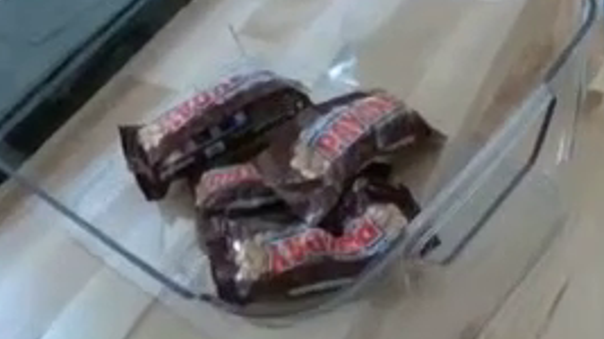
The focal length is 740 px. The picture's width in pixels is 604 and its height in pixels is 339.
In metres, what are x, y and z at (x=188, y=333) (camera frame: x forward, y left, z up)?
(0.331, 0.048, -0.072)

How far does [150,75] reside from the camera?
468 mm

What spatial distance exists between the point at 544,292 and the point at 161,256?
0.181m

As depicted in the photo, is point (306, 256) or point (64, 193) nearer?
point (306, 256)

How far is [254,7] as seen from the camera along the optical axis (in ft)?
1.601

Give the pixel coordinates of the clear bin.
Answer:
[473,89]

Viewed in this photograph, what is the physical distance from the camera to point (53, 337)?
1.157 feet

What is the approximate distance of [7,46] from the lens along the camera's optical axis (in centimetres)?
37.3

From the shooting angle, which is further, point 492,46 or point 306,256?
point 492,46

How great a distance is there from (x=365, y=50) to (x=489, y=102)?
8.8 centimetres

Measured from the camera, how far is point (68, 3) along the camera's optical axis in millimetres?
389

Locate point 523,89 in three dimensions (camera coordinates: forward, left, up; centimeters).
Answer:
(37.2, -11.4, 4.2)

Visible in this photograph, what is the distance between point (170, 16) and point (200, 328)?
24.2 cm

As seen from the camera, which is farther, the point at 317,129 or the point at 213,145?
the point at 213,145

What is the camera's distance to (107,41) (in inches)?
18.75

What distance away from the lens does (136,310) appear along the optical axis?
13.74 inches

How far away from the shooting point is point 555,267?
295mm

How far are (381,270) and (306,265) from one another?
32 millimetres
